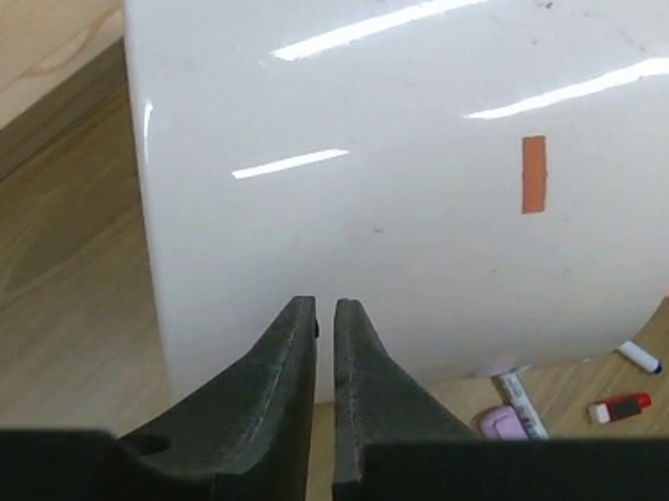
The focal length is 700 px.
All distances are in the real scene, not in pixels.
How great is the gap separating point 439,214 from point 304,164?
0.138ft

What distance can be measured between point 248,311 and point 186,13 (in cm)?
7.9

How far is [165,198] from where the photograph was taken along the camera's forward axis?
17.6 centimetres

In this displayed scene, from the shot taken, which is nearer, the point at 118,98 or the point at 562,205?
the point at 562,205

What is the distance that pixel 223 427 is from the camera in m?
0.083

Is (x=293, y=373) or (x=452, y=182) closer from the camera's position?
(x=293, y=373)

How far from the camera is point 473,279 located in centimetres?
20.8

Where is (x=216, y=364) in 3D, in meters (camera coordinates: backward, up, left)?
(-0.197, -0.032, 0.033)

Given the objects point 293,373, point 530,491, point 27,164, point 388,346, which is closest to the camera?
point 530,491

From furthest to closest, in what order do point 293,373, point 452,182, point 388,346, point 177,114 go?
point 388,346 → point 452,182 → point 177,114 → point 293,373

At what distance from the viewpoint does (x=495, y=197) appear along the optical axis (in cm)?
19.8

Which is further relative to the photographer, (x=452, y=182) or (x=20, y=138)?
(x=20, y=138)

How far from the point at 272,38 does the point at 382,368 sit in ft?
0.347

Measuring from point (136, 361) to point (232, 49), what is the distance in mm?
263

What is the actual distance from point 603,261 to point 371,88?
0.094m

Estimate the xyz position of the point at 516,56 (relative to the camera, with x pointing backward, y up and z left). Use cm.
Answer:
(-19.1, 5.4, -5.1)

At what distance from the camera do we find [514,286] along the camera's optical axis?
21.3 centimetres

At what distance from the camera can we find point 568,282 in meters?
0.218

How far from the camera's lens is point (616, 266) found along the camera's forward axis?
0.720 ft

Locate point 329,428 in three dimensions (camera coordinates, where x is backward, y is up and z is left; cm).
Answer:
(-8.2, -2.1, 0.1)

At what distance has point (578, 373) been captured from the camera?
1.480 ft

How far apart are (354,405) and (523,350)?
0.159 m

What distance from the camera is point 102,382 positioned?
39.1cm
